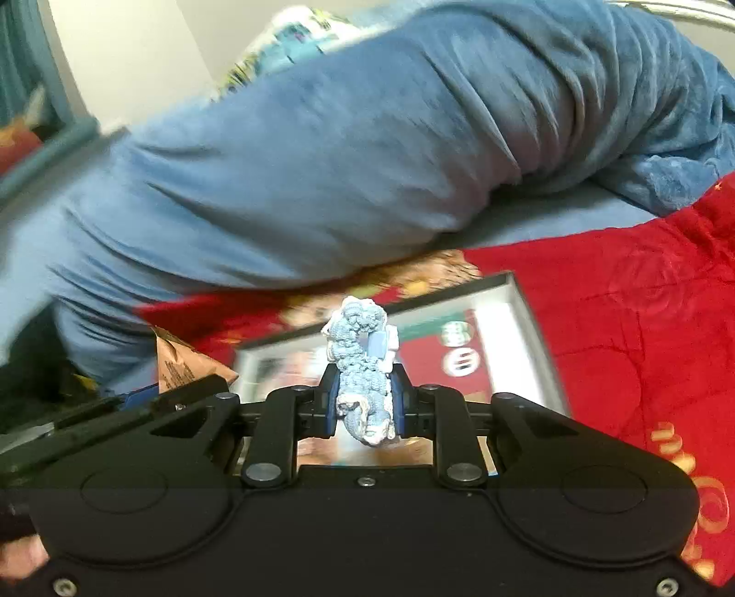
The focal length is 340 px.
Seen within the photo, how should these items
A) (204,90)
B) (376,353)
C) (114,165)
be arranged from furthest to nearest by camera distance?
(204,90) → (114,165) → (376,353)

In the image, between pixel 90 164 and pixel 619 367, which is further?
pixel 90 164

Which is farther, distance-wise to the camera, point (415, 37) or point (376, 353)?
point (415, 37)

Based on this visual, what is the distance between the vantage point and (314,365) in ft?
1.17

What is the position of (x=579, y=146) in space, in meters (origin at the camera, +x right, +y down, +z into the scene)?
(0.248, -0.170, 0.318)

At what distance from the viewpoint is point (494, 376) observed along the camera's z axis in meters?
0.27

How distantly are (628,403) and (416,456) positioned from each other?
175mm

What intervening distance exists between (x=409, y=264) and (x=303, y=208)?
151mm

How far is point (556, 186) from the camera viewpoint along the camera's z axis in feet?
1.28

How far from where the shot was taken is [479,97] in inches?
10.48

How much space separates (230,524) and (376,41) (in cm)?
36.9

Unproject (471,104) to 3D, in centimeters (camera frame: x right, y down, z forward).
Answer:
(9.6, -17.1, 27.0)

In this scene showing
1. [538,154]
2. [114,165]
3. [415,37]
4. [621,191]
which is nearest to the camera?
[415,37]

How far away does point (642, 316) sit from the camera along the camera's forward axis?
0.788 feet

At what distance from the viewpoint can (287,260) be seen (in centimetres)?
39.4

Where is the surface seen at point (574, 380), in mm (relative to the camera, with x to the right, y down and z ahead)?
(171, 74, 238)

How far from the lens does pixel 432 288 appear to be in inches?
15.16

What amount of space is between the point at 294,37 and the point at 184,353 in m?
0.61

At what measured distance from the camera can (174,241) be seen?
37.6 cm

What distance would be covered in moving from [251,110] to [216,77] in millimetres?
940

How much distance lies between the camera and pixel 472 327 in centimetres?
31.4

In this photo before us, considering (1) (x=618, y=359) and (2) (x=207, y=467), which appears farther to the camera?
(1) (x=618, y=359)

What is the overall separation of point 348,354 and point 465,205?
0.28 m
